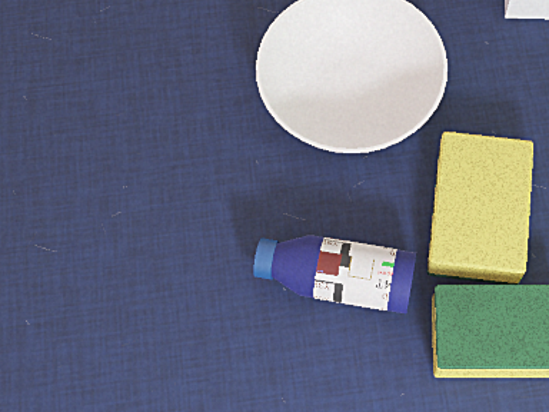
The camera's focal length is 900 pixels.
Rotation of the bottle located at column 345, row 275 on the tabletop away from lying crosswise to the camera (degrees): 12
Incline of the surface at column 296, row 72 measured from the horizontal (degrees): 36
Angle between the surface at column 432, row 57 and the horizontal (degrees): 61
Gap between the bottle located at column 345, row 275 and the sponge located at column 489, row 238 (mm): 10
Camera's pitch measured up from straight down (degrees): 24
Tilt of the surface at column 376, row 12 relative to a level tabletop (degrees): 56
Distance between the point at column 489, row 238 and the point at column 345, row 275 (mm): 115
